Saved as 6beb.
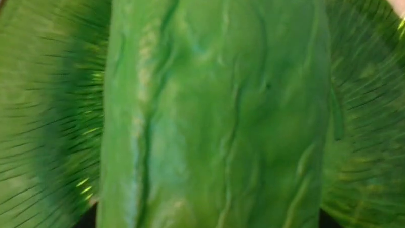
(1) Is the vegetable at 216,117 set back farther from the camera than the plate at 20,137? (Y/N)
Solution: N
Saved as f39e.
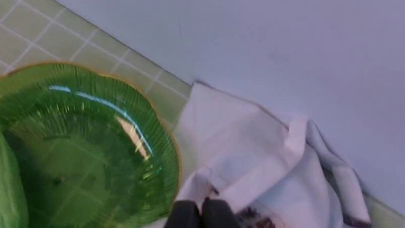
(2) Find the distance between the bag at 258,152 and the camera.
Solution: approx. 454 mm
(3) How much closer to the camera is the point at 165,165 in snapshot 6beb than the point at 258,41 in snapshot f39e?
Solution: 344 mm
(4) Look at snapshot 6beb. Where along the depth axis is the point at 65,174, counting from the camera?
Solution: approx. 230 mm
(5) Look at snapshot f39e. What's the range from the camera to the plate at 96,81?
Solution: approx. 500 mm
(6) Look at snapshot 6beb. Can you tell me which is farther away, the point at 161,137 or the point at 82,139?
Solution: the point at 82,139
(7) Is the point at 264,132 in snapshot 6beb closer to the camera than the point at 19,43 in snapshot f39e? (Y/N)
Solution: Y
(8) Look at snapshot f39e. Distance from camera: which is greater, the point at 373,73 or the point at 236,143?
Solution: the point at 236,143
